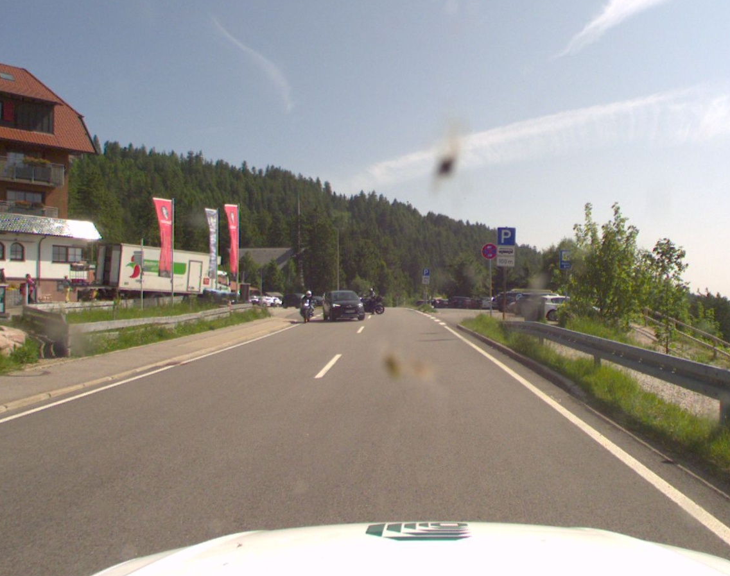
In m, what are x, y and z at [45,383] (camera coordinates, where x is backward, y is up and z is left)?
(-10.88, -1.58, 5.28)

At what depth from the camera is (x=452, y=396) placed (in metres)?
8.91

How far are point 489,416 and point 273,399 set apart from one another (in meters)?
3.19

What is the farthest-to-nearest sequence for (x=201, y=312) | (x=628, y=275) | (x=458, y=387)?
(x=201, y=312), (x=628, y=275), (x=458, y=387)

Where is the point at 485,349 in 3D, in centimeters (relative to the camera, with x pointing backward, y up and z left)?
(-1540, -152, -310)

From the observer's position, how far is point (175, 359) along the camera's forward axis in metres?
15.0

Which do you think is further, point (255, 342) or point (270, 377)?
point (255, 342)

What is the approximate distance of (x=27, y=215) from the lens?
4403 cm

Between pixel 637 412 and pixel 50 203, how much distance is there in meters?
47.3

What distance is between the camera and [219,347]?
18.3 m

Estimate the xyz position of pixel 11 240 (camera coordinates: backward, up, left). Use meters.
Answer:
(-43.19, 3.13, 23.16)

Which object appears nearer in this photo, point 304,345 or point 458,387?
point 458,387

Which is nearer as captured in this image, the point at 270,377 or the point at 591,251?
the point at 270,377

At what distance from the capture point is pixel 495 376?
10.7m

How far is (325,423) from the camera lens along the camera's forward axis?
723cm

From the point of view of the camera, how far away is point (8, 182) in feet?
146

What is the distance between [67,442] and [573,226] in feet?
65.1

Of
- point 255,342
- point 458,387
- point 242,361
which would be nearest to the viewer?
point 458,387

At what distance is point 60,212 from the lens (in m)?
46.8

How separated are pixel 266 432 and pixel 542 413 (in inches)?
131

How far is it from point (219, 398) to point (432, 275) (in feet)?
138

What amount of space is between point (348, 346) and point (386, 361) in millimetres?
4138

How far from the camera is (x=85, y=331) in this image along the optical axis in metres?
15.6
